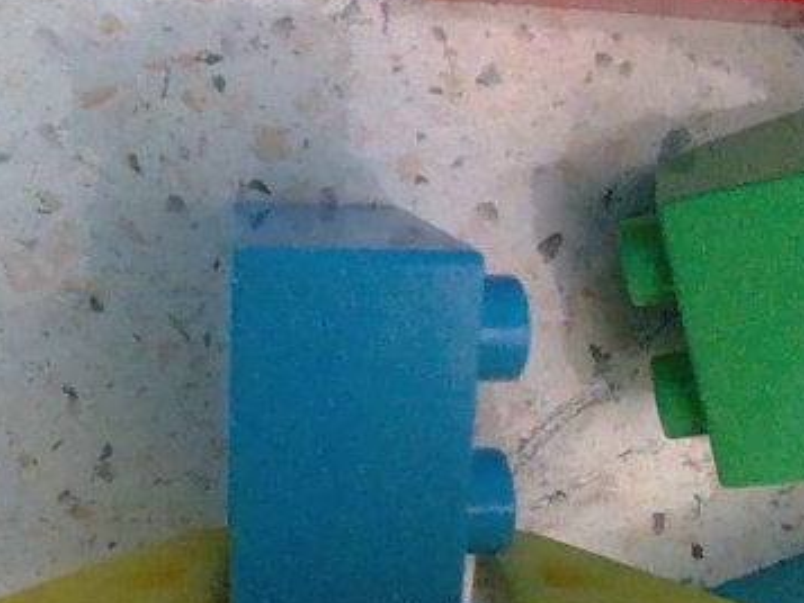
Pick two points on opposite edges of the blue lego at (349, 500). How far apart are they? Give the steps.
Physical span ~ 2.3 cm
Edges: (231, 498), (513, 504)
Span in pixels = sqrt((513 - 231)**2 + (504 - 498)**2) = 282 px
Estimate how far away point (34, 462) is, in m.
0.10
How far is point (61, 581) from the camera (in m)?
0.08
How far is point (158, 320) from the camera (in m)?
0.10
